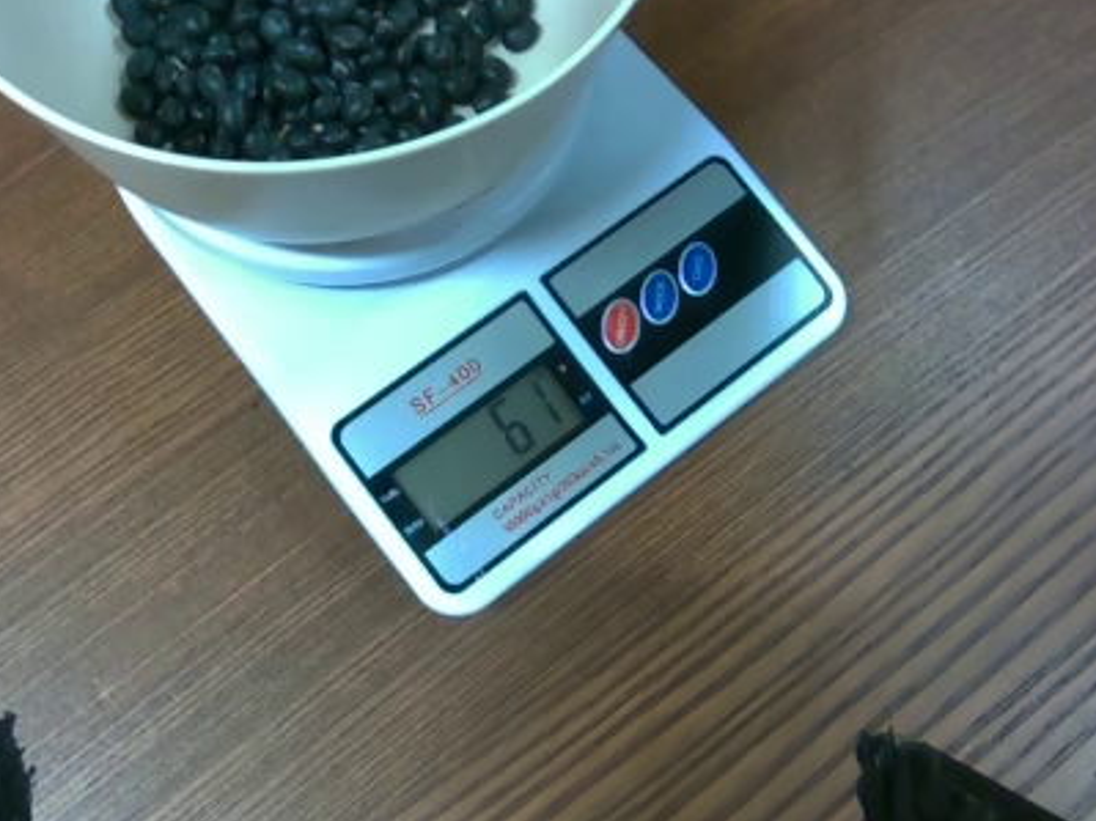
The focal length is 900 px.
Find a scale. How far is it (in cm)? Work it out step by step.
Pixel: (501, 355)
Endpoints: (285, 416), (696, 108)
Size in pixels = √((696 − 285)² + (416 − 108)²) = 514 px
Real size ≈ 15.0 cm
Distance from the camera = focal length × real size / size in pixels = 900 × 15.0 / 514 = 26.3 cm
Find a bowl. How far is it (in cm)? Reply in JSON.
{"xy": [26, 20], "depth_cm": 21.4}
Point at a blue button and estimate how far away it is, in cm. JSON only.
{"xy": [696, 259], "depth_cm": 25.4}
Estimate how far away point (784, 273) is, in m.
0.256
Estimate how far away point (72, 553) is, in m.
0.252
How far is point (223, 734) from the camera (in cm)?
24.1
